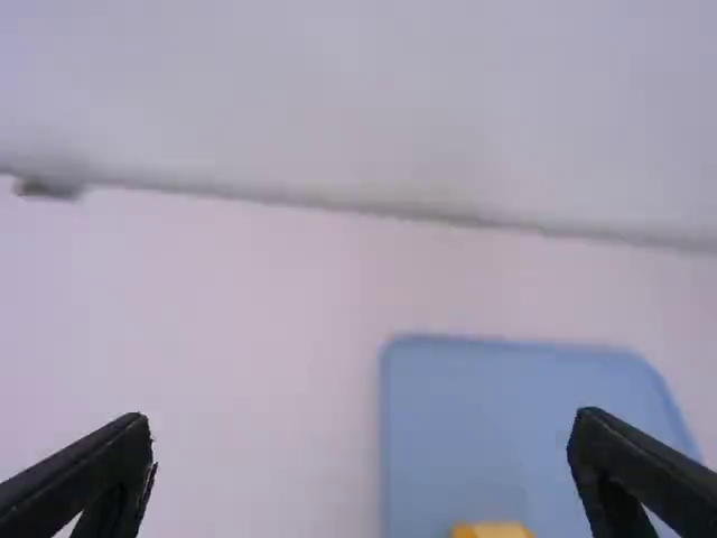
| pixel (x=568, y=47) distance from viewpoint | 38.2 centimeters |
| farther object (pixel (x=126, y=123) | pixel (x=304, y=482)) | pixel (x=126, y=123) |
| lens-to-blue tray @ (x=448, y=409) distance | 36.5 centimeters |
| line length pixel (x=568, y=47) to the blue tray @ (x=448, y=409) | 33.0 centimeters |
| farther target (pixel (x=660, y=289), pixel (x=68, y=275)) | pixel (x=660, y=289) |
